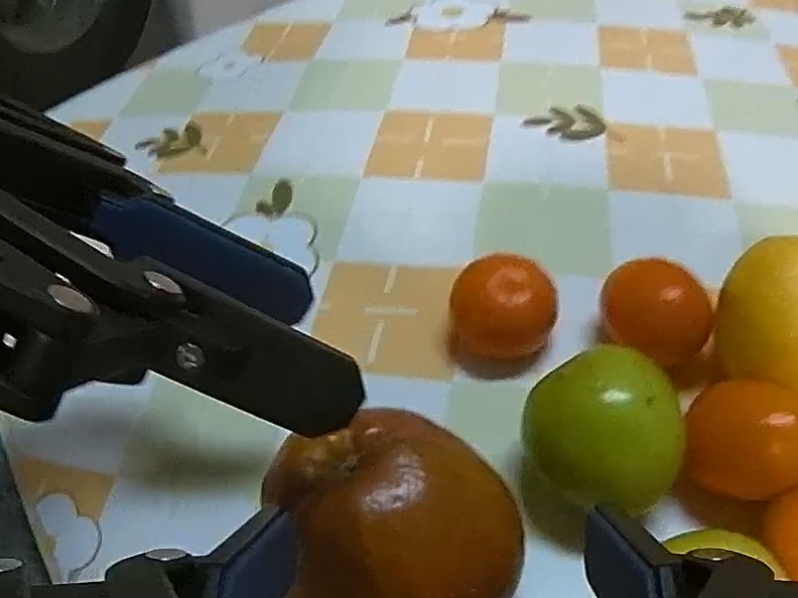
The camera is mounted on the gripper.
1. Hey, can you tell me if the green apple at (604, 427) is narrower than 3 centimetres?
No
2. Would the green apple need to be nudged right or left to be horizontally centred in the image?
left
